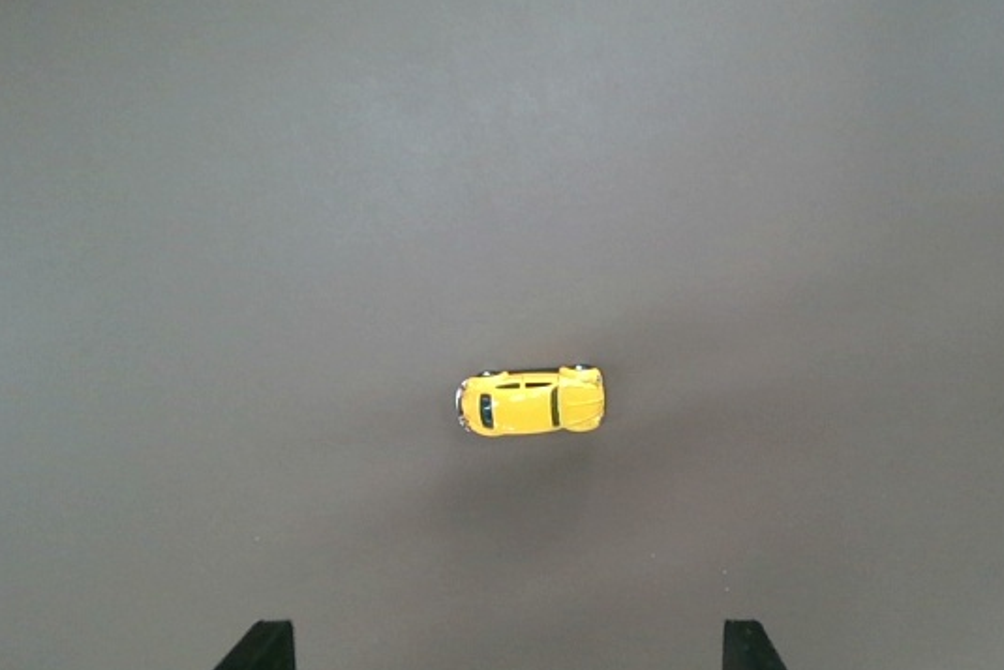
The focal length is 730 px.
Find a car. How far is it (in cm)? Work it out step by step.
Position in the image: (530, 404)
Opposite edges: (456, 406), (604, 397)
Apparent size = sqrt((604 - 456)^2 + (406 - 397)^2) = 148 px
True size: about 11.0 cm
Depth = focal length * true size / apparent size = 730 * 11.0 / 148 = 54.3 cm
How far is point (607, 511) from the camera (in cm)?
58.3
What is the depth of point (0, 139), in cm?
50.6
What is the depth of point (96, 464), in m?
0.555
